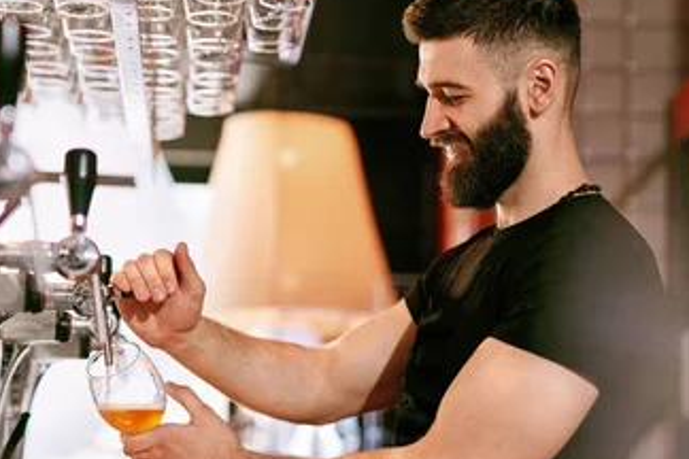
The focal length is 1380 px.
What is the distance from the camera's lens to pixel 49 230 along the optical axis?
3719 mm

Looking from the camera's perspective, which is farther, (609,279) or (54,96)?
(54,96)

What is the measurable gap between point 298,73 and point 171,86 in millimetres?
1699

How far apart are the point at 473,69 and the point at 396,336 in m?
0.49

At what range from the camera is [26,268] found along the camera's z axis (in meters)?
1.27

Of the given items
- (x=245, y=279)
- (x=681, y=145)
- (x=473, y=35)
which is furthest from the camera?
(x=681, y=145)

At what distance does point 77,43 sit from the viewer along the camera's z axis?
1908 mm

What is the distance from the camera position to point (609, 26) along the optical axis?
3919 millimetres

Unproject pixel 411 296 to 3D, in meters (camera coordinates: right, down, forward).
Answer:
(0.10, 0.10, 2.14)

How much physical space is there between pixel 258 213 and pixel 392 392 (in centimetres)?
99

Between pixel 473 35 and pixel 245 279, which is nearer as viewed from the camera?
pixel 473 35

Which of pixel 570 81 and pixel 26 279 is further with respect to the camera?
pixel 570 81

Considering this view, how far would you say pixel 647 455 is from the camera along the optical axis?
382cm

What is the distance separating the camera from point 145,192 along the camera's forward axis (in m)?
3.77

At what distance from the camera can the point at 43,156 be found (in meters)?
3.79

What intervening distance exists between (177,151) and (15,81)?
2.48 metres

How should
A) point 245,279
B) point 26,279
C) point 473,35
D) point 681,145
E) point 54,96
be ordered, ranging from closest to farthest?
1. point 26,279
2. point 473,35
3. point 54,96
4. point 245,279
5. point 681,145

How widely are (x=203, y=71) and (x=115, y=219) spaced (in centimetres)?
161

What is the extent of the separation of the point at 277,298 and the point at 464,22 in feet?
4.22

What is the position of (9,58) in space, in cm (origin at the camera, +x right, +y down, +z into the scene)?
(-32, -16, 133)

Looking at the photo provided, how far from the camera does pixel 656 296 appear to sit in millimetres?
1754

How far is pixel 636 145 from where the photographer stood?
3.89 metres

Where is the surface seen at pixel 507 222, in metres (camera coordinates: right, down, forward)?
(0.23, -0.01, 1.96)
